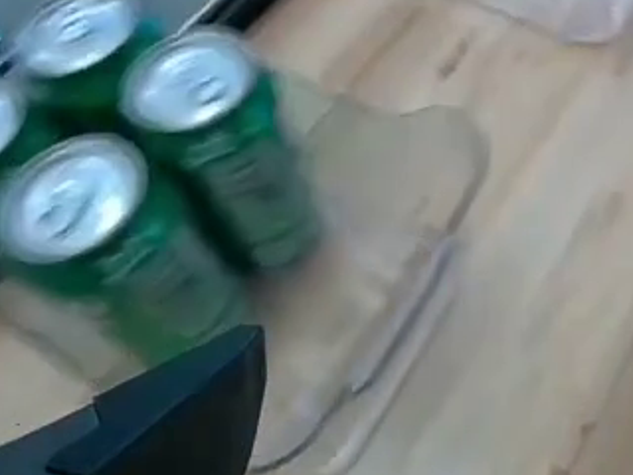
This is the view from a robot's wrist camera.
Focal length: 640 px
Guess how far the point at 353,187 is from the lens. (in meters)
0.387 meters
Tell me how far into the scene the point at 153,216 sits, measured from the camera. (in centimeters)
25.5 centimeters
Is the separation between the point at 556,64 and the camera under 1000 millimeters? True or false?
true
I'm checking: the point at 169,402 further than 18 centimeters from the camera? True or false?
false
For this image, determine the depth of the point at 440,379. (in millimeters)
319 millimeters
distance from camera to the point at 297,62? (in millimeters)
448 millimeters
